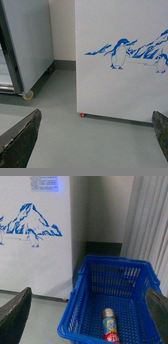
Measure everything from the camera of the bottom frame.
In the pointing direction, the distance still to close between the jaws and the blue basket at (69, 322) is 19.3 cm.
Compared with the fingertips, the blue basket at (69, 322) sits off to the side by 2.9 cm left.
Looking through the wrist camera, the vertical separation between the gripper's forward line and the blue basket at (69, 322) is 29.8 cm down.
